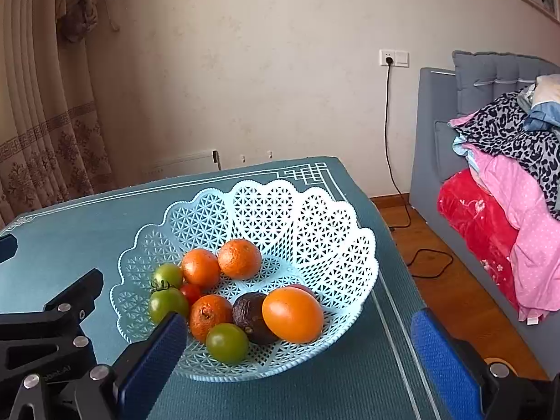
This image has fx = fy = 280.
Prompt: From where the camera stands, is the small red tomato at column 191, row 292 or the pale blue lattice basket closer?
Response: It's the small red tomato.

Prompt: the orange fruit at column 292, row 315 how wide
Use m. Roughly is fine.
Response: 0.04 meters, roughly.

